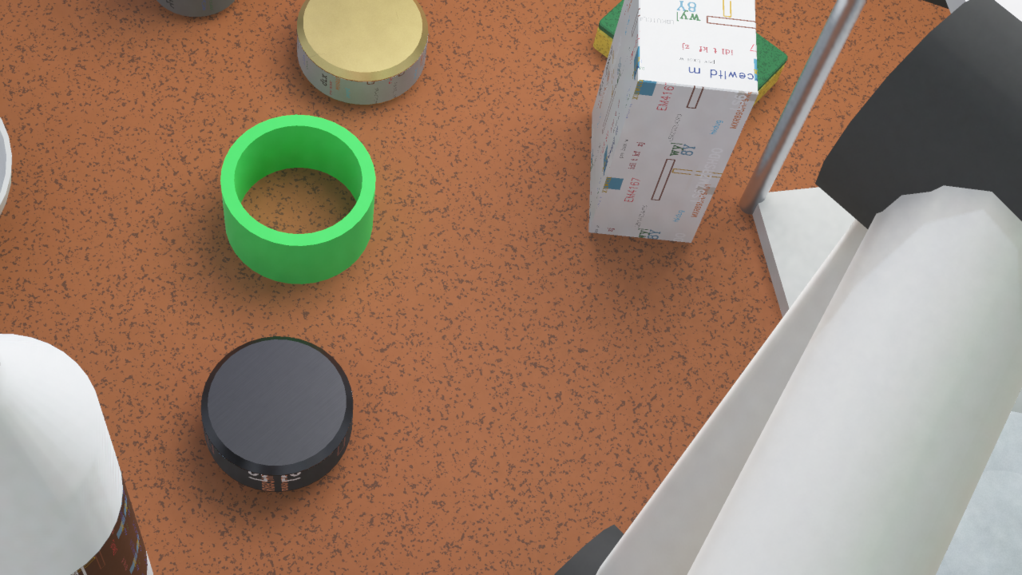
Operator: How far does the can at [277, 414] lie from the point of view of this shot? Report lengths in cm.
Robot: ~83.9cm
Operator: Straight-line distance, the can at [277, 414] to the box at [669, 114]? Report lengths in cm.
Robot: ~27.6cm
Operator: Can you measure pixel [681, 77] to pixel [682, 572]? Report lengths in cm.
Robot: ~34.6cm
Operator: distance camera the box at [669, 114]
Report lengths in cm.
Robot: ~83.8cm
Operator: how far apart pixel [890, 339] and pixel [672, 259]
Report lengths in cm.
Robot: ~58.7cm
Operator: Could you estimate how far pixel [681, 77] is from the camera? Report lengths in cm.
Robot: ~81.6cm
